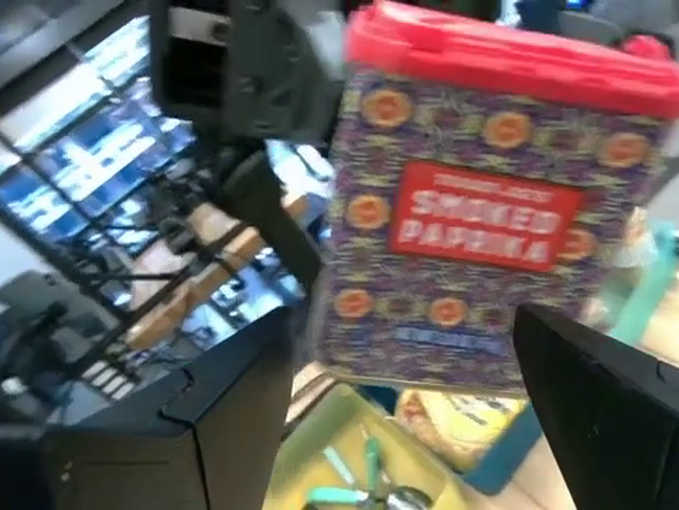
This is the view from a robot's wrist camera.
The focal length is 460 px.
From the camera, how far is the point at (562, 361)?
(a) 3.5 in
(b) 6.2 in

(a)

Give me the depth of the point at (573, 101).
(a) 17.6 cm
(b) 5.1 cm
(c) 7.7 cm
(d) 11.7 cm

(c)

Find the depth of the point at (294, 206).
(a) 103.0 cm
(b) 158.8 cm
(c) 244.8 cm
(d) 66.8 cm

(b)

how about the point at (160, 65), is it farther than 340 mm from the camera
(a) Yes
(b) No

(b)

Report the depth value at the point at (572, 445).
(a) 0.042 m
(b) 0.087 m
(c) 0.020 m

(b)

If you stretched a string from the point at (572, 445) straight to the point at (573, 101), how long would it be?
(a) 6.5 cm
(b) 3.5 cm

(a)

